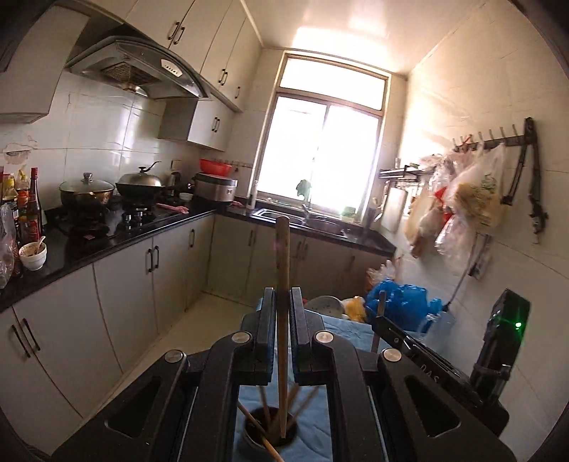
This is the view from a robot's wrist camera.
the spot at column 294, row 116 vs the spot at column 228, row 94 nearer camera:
The spot at column 228, row 94.
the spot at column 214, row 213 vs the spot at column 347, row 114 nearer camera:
The spot at column 214, row 213.
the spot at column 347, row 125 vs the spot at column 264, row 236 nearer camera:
The spot at column 264, row 236.
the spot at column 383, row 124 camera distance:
1.80m.
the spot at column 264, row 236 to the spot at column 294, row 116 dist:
1.33m.
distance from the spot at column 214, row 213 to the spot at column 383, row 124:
1.81m.
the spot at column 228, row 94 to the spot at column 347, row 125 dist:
1.21m.
